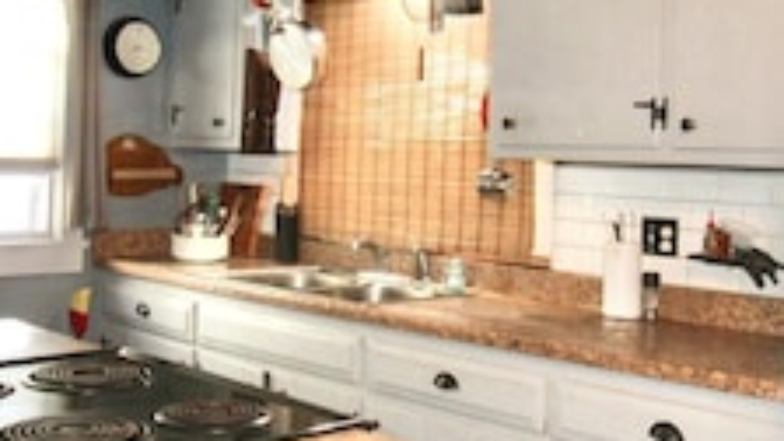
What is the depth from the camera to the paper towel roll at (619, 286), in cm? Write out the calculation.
Edges: (621, 242), (621, 321)
Physical size parallel to the image plane ≈ 21.8 cm
Apparent size = 321 - 242 = 79 px
Focal length ≈ 1110 px
Depth = focal length · physical size / apparent size = 1110 · 21.8 / 79 = 306.3 cm
